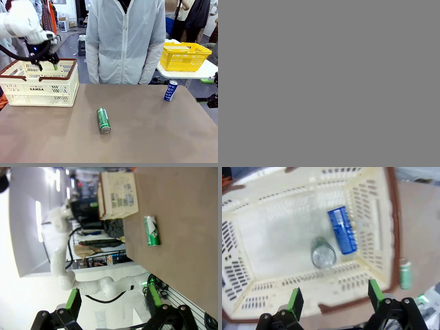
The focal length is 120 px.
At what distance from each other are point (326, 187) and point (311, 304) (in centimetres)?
29.8

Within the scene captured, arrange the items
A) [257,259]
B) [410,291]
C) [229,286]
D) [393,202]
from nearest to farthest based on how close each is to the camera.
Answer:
1. [393,202]
2. [229,286]
3. [257,259]
4. [410,291]

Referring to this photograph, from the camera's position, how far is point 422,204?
440 millimetres

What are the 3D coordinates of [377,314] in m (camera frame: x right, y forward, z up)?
(0.038, 0.083, -0.050)

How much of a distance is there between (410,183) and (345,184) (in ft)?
1.130

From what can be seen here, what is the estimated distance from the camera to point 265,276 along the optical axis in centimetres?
34.9

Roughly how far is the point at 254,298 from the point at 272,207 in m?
0.250

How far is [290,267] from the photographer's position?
1.178 feet

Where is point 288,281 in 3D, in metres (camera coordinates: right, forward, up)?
(-0.116, 0.332, -0.086)

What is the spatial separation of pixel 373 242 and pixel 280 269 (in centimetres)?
27.4

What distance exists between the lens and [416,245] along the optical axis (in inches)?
19.20

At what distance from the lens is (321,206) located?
12.86 inches

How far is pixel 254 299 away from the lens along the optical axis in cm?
25.4

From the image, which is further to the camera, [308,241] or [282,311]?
[308,241]

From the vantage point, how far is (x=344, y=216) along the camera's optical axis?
0.305 m

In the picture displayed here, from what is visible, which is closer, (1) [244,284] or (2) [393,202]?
(2) [393,202]

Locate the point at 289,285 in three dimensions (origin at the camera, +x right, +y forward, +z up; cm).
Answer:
(-10.5, 31.1, -9.2)

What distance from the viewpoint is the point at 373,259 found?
0.285m

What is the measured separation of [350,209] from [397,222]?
0.548ft

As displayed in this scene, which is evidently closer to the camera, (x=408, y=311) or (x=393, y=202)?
(x=408, y=311)

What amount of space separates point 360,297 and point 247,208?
1.221 feet

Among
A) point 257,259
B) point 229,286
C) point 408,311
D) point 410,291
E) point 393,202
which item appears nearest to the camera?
point 408,311

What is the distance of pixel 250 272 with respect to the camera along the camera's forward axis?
0.329 m
